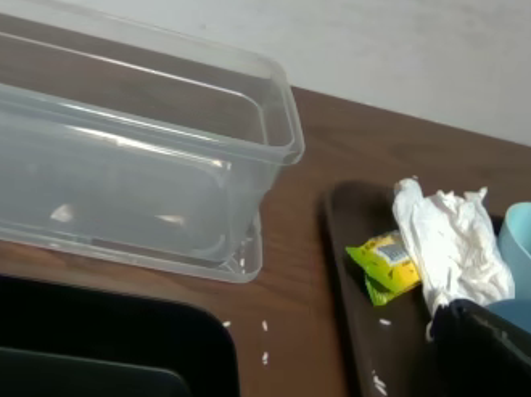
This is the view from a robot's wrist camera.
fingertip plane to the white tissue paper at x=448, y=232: 23.0 centimeters
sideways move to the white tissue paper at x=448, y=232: right 16.7 centimeters
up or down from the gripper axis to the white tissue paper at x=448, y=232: down
